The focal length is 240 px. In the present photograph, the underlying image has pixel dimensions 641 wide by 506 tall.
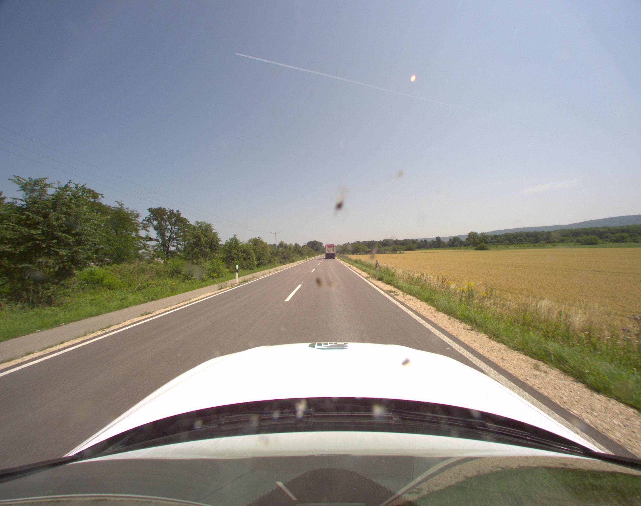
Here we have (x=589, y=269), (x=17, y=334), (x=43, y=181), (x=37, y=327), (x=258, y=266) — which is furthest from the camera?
(x=258, y=266)

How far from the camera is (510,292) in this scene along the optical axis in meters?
11.7

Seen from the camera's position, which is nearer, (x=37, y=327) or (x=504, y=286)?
(x=37, y=327)

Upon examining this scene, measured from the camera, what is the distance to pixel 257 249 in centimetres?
3200

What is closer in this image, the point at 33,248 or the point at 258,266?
the point at 33,248

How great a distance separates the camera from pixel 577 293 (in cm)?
1065

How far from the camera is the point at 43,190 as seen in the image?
11862 millimetres

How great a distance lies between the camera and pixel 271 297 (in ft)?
28.7

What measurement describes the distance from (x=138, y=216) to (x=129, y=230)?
21.4 feet

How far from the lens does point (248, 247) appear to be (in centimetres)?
2967

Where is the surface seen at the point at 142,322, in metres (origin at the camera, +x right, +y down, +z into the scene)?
(-4.69, 1.78, 6.16)

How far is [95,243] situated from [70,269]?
1.79m

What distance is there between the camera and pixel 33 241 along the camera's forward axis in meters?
11.3

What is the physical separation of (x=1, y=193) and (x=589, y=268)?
178 feet

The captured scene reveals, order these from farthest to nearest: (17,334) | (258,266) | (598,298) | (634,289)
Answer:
(258,266) → (634,289) → (598,298) → (17,334)

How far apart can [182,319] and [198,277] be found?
41.8 ft

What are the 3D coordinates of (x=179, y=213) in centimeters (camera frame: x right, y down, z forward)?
(-3244, -849, 5354)

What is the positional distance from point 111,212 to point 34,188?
30.0 metres

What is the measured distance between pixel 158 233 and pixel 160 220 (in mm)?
3161

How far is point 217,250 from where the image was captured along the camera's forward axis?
2732 centimetres

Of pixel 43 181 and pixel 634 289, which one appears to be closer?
pixel 634 289

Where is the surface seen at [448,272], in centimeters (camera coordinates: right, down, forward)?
(1128, 187, 2192)

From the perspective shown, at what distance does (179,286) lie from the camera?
560 inches
